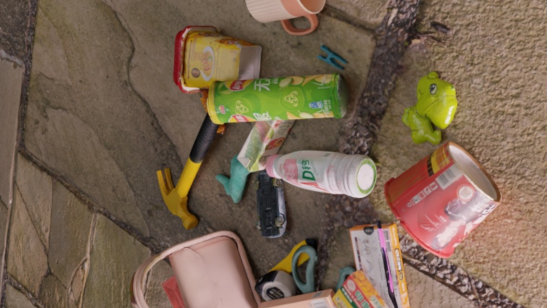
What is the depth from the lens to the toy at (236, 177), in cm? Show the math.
Edges: (217, 174), (239, 201)
Real span across the line of sight ≈ 6.5 cm
Apparent span = √((239 - 217)² + (201 - 174)²) = 35 px
Focal length ≈ 630 px
Depth = focal length · real span / apparent span = 630 · 6.5 / 35 = 117.0 cm
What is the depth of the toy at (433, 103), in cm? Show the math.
Edges: (445, 80), (414, 143)
Real span across the line of sight ≈ 10.1 cm
Apparent span = √((445 - 414)² + (143 - 80)²) = 70 px
Depth = focal length · real span / apparent span = 630 · 10.1 / 70 = 90.9 cm
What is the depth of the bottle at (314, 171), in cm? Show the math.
Edges: (264, 166), (376, 178)
Real span across the line of sight ≈ 18.5 cm
Apparent span = √((376 - 264)² + (178 - 166)²) = 113 px
Depth = focal length · real span / apparent span = 630 · 18.5 / 113 = 103.1 cm
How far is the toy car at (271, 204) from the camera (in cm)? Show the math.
Edges: (264, 170), (267, 238)
Real span across the line of sight ≈ 12.0 cm
Apparent span = √((267 - 264)² + (238 - 170)²) = 68 px
Depth = focal length · real span / apparent span = 630 · 12.0 / 68 = 111.2 cm
